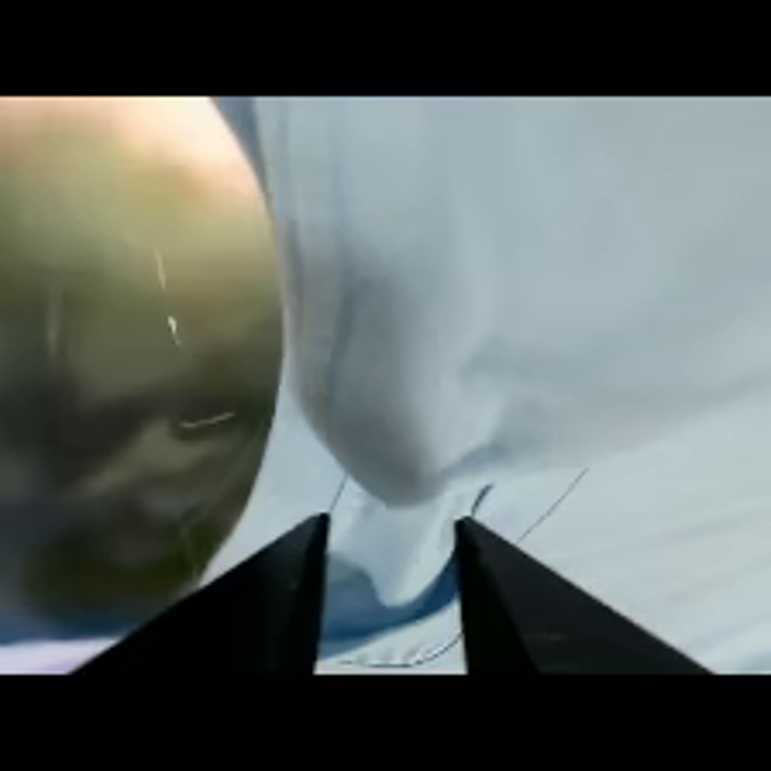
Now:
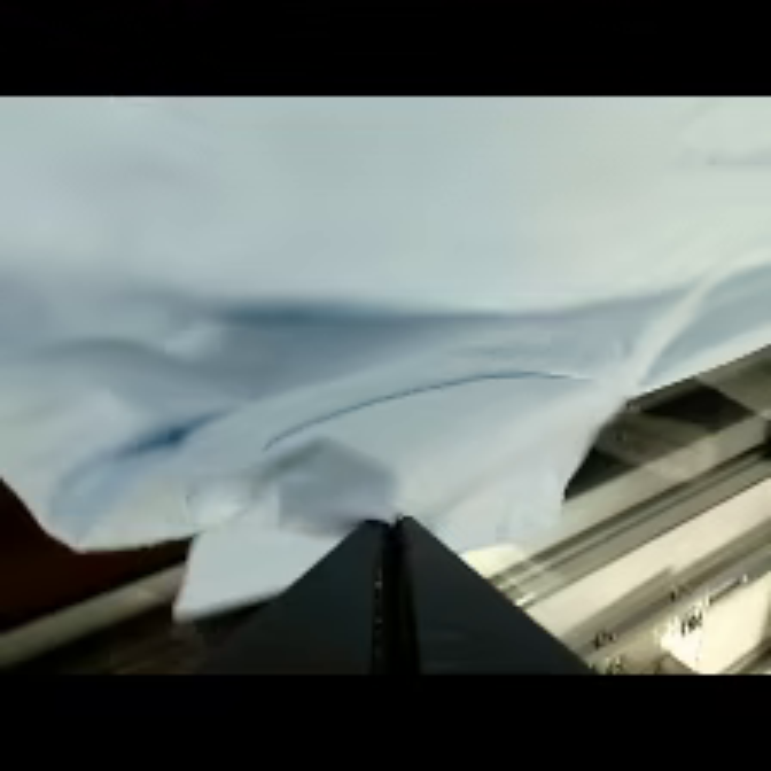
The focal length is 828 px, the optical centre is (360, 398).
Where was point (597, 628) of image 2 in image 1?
out of view
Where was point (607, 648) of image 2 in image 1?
out of view
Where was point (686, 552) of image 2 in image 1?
out of view
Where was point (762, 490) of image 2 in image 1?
out of view
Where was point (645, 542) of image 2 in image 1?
out of view
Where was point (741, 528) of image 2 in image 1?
out of view
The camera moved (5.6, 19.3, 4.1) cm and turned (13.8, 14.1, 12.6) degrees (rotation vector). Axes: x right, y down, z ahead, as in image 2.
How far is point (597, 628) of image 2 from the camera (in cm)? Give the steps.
In image 1: out of view, so can't triangulate
Depth ≈ 44.9 cm
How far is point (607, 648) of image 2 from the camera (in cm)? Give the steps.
In image 1: out of view, so can't triangulate
Depth ≈ 43.8 cm
